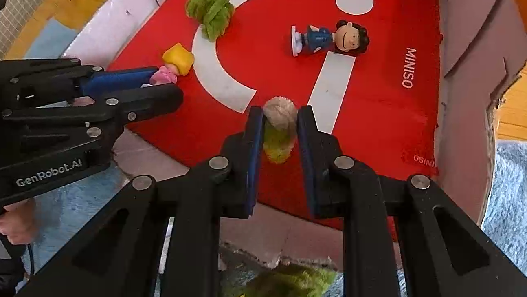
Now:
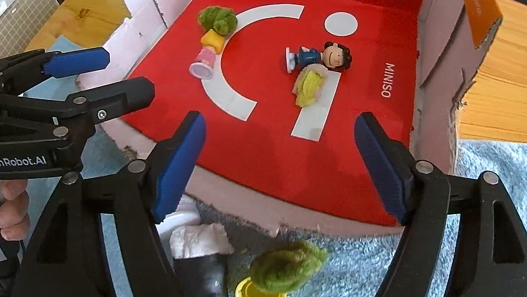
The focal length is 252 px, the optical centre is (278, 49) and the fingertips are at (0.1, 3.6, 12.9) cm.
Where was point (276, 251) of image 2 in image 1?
[276, 273]
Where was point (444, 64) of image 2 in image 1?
[477, 52]
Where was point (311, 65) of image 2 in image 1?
[321, 48]
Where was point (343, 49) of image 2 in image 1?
[358, 30]
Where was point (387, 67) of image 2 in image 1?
[408, 52]
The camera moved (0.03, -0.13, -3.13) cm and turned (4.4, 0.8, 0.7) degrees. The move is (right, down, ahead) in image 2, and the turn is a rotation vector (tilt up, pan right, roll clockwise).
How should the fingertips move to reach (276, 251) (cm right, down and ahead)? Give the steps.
Match in image 1: (276, 273)
Lens distortion: too large to triangulate
Depth ≈ 10.3 cm
Right of the camera ≈ -0.1 cm
Down from the camera ≈ 10.8 cm
From the fingertips = (right, down, depth) - fingertips = (-0.1, 10.8, 10.3) - (0.1, 3.6, 12.9) = (-0.2, 7.2, -2.6) cm
Between the fingers? no
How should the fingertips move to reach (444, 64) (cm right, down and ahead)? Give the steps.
Match in image 1: (477, 52)
Lens distortion: too large to triangulate
Depth ≈ 14.7 cm
Right of the camera ≈ 11.5 cm
Down from the camera ≈ 1.0 cm
From the fingertips = (right, down, depth) - fingertips = (11.5, 1.0, 14.7) - (0.1, 3.6, 12.9) = (11.4, -2.6, 1.8) cm
Between the fingers? no
